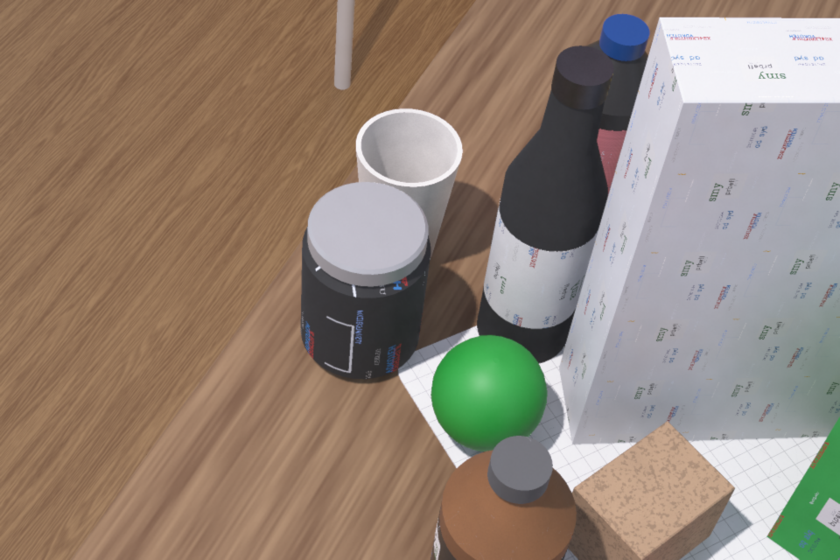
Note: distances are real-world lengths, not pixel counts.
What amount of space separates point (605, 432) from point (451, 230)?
0.190 metres

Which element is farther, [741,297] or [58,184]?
[58,184]

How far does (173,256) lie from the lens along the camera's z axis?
2.071 meters

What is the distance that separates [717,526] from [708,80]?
30.9 cm

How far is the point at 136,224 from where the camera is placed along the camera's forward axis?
210.4cm

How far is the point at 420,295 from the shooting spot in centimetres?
80.1

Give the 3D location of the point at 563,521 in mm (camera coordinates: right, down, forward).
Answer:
(71, 120, 667)

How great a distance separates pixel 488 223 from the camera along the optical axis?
932 millimetres

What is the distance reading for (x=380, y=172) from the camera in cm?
88.2

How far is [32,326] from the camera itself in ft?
6.466

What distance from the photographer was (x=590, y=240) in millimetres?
776

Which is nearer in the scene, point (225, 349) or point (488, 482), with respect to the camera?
point (488, 482)

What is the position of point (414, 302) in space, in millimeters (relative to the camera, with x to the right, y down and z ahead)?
(-3, 13, 797)

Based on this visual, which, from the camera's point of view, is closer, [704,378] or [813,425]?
[704,378]

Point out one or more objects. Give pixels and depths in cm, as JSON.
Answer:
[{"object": "box", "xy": [649, 501], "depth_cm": 73.8}, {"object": "ball", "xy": [488, 392], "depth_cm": 76.8}]

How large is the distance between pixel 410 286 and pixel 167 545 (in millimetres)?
202

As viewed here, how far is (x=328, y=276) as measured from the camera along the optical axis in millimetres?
773

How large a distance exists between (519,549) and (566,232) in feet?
0.625
